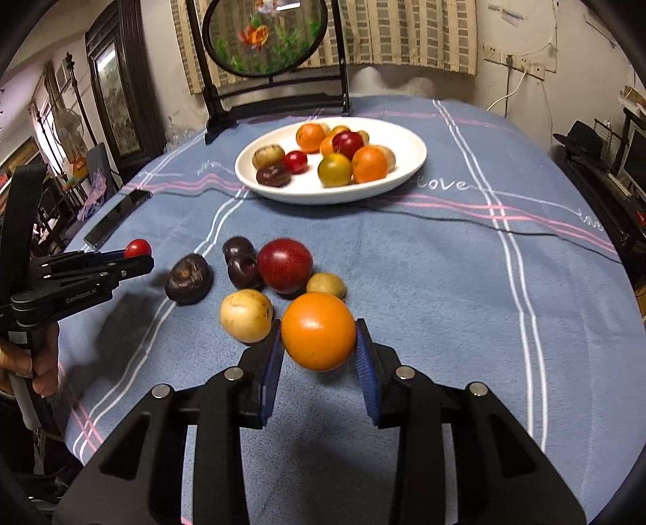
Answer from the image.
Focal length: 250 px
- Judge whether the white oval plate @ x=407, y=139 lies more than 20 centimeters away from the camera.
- Yes.
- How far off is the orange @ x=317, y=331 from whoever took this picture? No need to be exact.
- About 10 centimeters.
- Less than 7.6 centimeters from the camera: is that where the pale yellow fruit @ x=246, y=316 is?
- No.
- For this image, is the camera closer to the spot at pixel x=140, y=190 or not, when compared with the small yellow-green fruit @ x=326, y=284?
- No.
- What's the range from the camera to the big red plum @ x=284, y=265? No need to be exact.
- About 17 centimeters.
